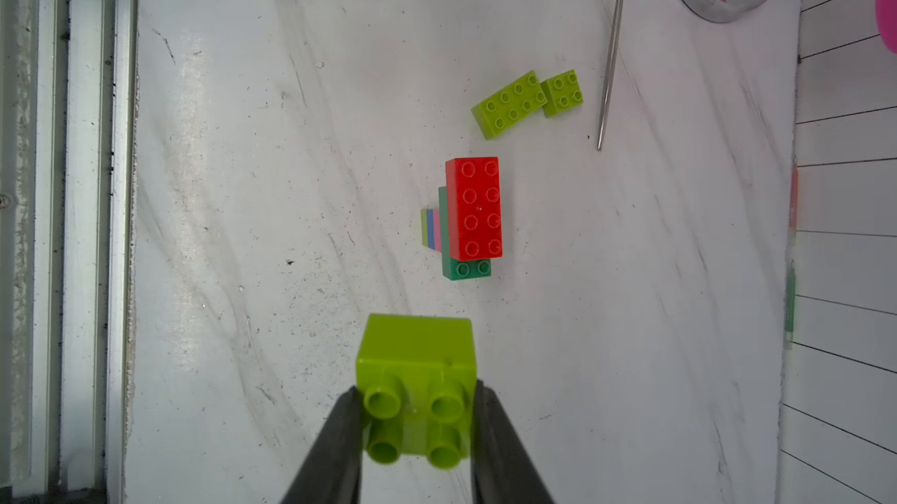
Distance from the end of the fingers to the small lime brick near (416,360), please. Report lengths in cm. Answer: 1.6 centimetres
